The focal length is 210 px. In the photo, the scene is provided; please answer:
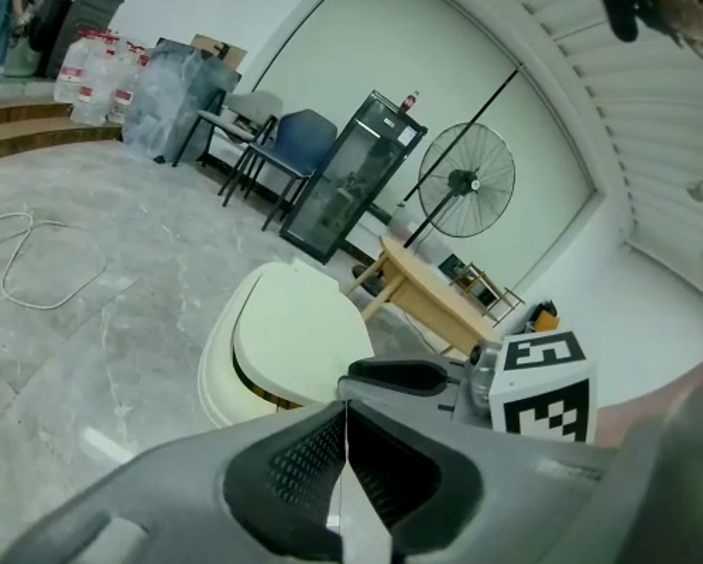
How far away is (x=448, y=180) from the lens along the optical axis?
1.339 m

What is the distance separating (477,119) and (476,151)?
0.822 metres

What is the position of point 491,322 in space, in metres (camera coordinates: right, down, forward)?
(1.652, 0.461, 2.223)

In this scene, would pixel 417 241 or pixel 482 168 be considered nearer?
pixel 482 168

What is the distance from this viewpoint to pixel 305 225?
1346mm

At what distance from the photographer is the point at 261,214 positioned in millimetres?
1474

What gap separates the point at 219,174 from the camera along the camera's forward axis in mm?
1557

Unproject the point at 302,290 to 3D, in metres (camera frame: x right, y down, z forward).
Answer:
(-0.075, 0.013, 0.323)

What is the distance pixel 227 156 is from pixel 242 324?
6.596 feet

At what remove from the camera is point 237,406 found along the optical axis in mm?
149

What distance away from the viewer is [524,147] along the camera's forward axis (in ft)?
5.397

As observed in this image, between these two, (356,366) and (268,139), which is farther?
(268,139)

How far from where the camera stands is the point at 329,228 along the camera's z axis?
1352 millimetres

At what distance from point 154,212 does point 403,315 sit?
5.749 feet

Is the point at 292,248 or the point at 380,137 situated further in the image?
the point at 292,248

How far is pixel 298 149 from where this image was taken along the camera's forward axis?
1.388 m

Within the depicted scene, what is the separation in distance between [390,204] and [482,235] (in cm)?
104.6

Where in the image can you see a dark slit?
(257, 395)
